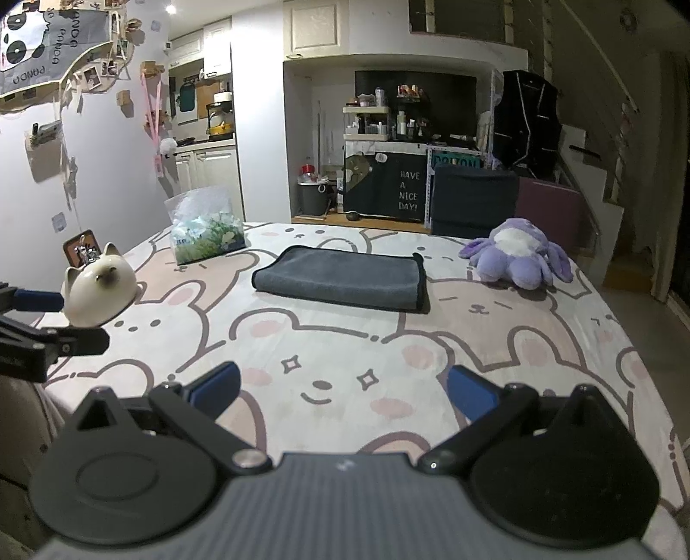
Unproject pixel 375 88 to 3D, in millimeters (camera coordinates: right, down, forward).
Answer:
(244, -1609, 2152)

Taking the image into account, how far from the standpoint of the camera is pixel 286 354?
428 millimetres

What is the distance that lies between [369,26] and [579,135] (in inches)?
62.25

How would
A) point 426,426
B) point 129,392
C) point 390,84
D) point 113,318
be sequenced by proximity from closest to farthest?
point 426,426, point 129,392, point 113,318, point 390,84

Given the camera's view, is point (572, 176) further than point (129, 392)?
Yes

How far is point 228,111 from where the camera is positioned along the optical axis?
2332 mm

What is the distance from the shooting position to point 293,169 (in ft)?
7.673

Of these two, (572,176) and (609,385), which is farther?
(572,176)

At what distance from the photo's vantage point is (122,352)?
41.8 cm

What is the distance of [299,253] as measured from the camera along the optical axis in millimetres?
681

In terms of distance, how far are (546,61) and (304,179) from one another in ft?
6.709

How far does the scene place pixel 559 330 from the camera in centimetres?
45.0

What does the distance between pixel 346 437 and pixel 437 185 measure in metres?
1.195

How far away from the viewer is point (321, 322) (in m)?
0.489

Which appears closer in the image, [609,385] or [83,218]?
[609,385]

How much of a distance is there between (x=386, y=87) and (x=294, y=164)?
3.176ft

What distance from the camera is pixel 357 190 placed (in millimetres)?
2336

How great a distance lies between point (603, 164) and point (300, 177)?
2347 mm

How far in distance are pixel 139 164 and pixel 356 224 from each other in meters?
1.619

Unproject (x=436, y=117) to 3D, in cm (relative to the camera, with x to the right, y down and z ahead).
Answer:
(71.0, -136.3, 215.7)

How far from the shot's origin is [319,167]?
8.599 ft

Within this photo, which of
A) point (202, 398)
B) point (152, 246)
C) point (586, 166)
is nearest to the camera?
point (202, 398)

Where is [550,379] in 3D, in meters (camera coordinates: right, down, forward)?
(0.281, 0.118, 0.363)
